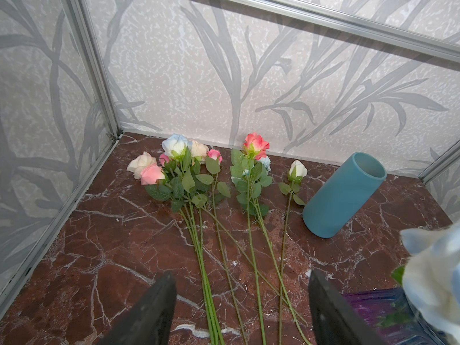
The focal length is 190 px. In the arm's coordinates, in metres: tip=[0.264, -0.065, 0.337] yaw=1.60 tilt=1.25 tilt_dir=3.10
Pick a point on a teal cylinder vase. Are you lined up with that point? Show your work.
Teal cylinder vase: pixel (342, 194)
Where the gripper would land if lowered straight down: below the picture
Gap right in the picture ≈ 0.261 m
Gap up in the picture ≈ 0.225 m
Picture right, in the arm's axes = (cos(yaw), sin(yaw)) = (cos(1.60), sin(1.60)) = (-0.029, 1.000)
Picture up, in the arm's axes = (-sin(yaw), cos(yaw)) = (-1.000, -0.029)
Move = gap right * picture right + gap up * picture up = 0.261 * (-0.029, 1.000) + 0.225 * (-1.000, -0.029) = (-0.233, 0.254) m
Target = tip + move = (0.264, -0.065) + (-0.233, 0.254) = (0.031, 0.189) m
Length of the move = sqrt((-0.233)^2 + 0.254^2) = 0.345 m
Lined up (within 0.02 m)? 0.345 >= 0.02, so no
